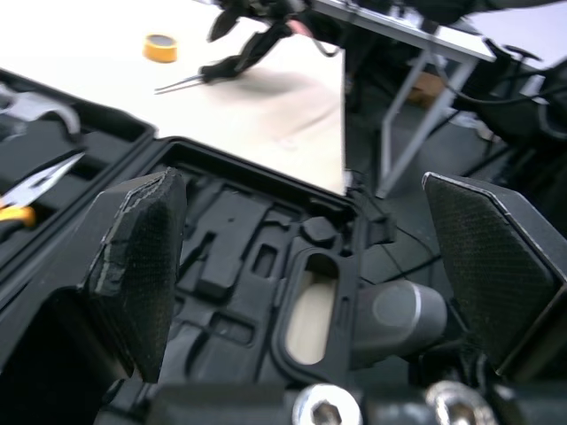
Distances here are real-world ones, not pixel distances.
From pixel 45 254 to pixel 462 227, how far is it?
9.33 inches

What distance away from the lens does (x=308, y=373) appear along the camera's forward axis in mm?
212

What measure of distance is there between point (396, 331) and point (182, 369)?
0.889 ft

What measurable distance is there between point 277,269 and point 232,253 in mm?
37

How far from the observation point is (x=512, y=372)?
2.60 inches

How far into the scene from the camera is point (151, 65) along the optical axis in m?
0.482

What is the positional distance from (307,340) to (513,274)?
197mm

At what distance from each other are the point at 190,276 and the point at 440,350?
0.289m

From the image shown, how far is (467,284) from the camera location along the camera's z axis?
3.14 inches

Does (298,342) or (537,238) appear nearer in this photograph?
(537,238)

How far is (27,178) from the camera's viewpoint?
0.265 m

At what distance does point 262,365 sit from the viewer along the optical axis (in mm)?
215

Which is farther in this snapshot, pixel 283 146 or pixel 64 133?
pixel 283 146

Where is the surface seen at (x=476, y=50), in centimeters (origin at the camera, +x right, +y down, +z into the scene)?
(62.2, -52.1, 110.8)

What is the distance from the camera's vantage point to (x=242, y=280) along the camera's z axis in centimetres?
25.4

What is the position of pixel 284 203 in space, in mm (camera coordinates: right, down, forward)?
(1, -8, 321)

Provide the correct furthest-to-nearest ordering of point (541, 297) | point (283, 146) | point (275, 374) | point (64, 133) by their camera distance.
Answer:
point (283, 146), point (64, 133), point (275, 374), point (541, 297)

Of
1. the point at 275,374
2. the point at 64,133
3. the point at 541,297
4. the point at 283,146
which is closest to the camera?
the point at 541,297

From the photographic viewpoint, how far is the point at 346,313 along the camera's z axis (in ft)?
0.815

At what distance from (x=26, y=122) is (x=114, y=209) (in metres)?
0.324

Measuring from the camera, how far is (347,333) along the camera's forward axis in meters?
0.237

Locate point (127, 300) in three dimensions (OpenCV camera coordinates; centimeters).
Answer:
(-2.7, 1.5, 5.9)

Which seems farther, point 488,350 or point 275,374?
point 275,374
